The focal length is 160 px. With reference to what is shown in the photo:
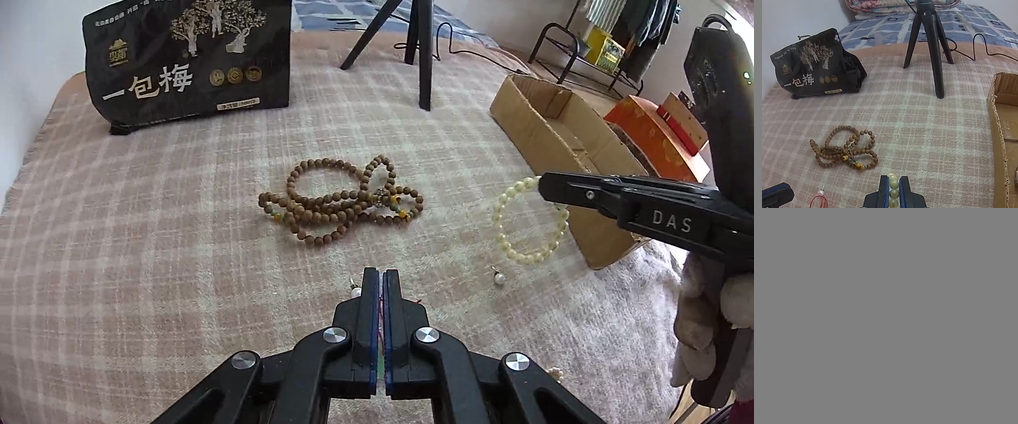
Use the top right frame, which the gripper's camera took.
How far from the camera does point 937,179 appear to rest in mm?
178

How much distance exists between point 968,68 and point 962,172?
0.25 m

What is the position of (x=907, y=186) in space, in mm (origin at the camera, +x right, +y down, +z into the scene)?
(12, 54, 96)

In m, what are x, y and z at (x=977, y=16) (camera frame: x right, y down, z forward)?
(0.518, -0.569, 0.784)

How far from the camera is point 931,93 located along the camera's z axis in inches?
11.73

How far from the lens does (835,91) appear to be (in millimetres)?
351

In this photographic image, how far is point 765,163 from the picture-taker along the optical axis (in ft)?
0.85

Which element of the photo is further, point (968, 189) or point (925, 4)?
point (925, 4)

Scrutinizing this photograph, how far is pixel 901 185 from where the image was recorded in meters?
0.10

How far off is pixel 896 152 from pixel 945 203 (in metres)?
0.10

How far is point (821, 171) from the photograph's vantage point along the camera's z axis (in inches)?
8.70

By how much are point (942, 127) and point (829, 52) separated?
252 mm

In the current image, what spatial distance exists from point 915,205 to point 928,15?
279mm

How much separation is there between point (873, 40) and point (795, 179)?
0.54 metres

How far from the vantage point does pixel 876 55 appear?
0.46 m

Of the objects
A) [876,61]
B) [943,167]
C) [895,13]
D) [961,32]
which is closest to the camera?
[943,167]

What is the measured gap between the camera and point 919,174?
188 mm

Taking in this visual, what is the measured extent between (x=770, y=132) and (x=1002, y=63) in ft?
2.02

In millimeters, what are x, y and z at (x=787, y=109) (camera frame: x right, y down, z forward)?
(-279, 1, 379)

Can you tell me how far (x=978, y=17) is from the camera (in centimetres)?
76.4

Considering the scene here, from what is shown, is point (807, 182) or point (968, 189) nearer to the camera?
point (968, 189)

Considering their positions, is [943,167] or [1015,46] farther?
[1015,46]

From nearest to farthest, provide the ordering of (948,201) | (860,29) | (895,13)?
(948,201)
(860,29)
(895,13)
